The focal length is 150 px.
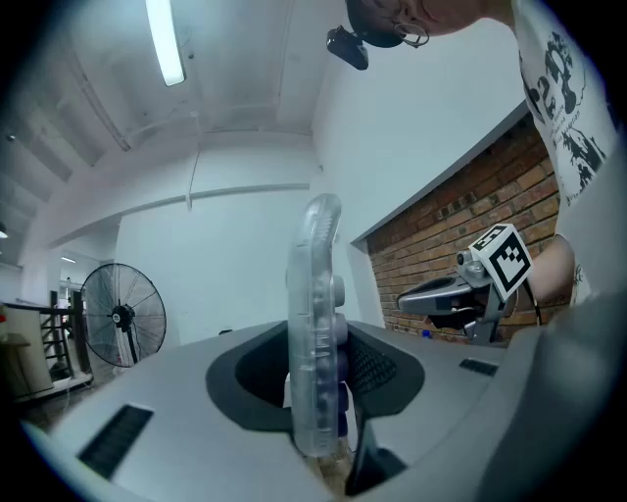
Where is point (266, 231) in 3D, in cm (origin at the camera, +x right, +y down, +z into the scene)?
(-44.1, -16.3, 136.8)

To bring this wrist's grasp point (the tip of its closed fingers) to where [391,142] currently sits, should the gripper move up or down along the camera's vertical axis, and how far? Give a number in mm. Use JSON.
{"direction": "up", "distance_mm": 727}

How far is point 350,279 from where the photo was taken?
4.092ft

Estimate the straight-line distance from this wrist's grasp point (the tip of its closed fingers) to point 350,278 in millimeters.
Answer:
1197

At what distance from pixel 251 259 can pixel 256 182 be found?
80.6 centimetres

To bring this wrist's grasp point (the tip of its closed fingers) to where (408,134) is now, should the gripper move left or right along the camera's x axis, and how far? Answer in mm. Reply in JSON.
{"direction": "right", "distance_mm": 529}

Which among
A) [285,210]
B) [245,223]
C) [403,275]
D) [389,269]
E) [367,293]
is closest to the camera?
[403,275]

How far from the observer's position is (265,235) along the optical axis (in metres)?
1.353

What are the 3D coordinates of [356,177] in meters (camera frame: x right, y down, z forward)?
(0.356, -0.592, 1.138)

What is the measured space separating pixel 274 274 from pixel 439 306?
123.9 cm

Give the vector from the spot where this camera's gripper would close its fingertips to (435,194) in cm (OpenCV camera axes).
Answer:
(67.5, -35.8, 55.3)

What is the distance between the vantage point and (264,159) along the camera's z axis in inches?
60.56

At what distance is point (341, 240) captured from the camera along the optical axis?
4.421 feet

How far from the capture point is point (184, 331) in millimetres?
940

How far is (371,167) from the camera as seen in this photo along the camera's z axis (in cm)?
95.7

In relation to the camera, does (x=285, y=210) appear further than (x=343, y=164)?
Yes

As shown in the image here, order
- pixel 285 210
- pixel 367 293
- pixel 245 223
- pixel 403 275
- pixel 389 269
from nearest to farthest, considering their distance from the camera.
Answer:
pixel 403 275 < pixel 389 269 < pixel 367 293 < pixel 245 223 < pixel 285 210

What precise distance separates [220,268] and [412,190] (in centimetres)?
152.7

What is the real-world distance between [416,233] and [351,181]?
27.53 inches

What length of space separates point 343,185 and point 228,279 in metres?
1.341

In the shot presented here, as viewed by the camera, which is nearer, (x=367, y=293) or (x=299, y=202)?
(x=367, y=293)

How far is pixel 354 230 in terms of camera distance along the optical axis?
1242 millimetres

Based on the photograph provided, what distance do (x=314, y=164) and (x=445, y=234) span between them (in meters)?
1.575

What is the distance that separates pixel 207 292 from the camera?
1089 mm

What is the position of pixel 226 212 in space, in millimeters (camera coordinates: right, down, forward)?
(-859, -365, 1328)

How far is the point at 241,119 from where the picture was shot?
1569 mm
